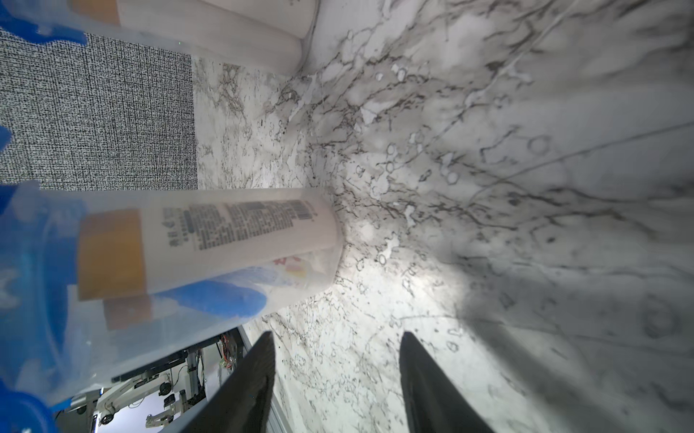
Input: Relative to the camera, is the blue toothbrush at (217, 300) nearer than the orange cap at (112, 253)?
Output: No.
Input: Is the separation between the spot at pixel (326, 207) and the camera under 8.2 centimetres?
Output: No.
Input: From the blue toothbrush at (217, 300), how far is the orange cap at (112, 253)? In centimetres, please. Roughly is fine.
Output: 4 centimetres.
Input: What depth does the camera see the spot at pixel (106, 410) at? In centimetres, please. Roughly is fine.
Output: 101 centimetres.
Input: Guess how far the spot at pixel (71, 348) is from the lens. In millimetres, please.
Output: 82 millimetres.
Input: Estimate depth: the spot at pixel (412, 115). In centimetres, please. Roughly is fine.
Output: 11 centimetres.
